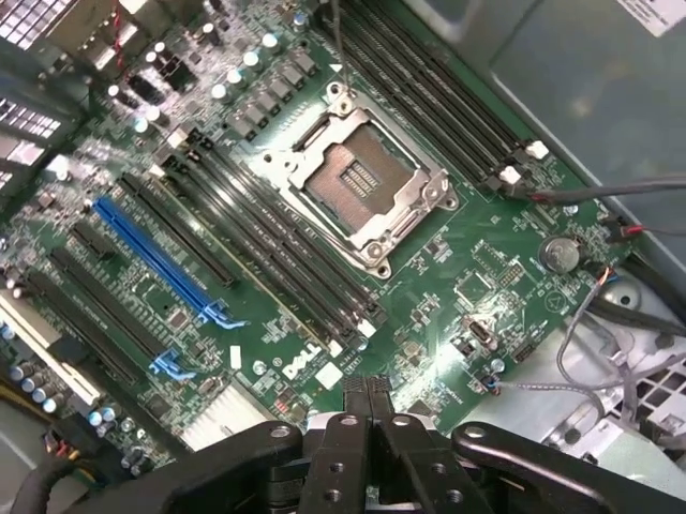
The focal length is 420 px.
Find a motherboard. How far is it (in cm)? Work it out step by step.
Pixel: (272, 220)
Opposite edges: (106, 437), (467, 69)
Size in the image = sqrt((467 - 106)**2 + (437 - 69)**2) = 516 px
Physical size ~ 30.8 cm
Depth = focal length * physical size / size in the image = 420 * 30.8 / 516 = 25.1 cm
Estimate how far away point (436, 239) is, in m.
0.248
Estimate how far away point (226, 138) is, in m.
0.249
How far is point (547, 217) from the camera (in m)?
0.246
